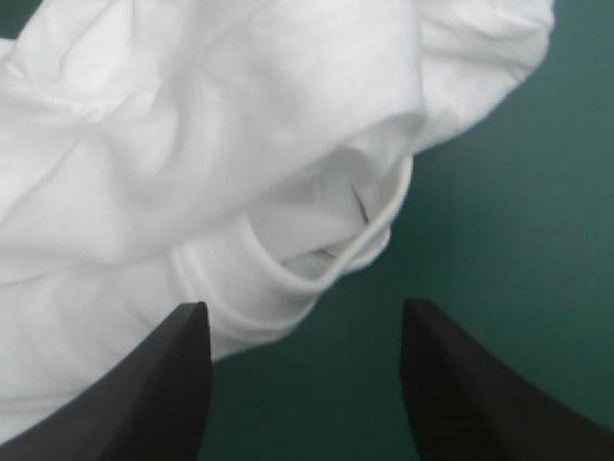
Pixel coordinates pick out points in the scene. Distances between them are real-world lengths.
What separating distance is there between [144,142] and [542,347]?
148mm

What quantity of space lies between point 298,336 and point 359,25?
0.393 feet

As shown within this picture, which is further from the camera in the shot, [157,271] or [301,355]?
[301,355]

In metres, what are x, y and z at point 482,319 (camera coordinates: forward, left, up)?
(0.194, -0.061, -0.031)

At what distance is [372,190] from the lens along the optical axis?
185 millimetres

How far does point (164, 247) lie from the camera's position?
154 mm

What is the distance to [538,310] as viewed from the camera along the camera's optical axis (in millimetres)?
191

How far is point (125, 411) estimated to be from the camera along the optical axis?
79 mm

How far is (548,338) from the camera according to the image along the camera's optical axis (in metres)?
0.19

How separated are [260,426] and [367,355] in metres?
0.05

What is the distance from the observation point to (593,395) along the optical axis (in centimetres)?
19.5

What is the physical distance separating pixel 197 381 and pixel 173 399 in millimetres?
16

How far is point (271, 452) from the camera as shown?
0.21m

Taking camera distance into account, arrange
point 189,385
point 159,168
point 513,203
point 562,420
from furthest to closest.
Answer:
point 513,203 > point 159,168 > point 189,385 > point 562,420

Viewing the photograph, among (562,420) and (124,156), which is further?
(124,156)

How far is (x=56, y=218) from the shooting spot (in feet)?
0.52

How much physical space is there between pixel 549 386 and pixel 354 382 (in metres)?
0.07

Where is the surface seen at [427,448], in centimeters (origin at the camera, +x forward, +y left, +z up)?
(10.6, -2.2, -4.1)

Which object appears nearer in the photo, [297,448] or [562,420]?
[562,420]

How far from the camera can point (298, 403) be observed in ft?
0.68

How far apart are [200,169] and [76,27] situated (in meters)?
0.09

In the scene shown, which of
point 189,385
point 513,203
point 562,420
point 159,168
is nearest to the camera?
point 562,420

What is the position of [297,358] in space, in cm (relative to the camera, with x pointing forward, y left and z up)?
(20.4, 0.4, -4.7)
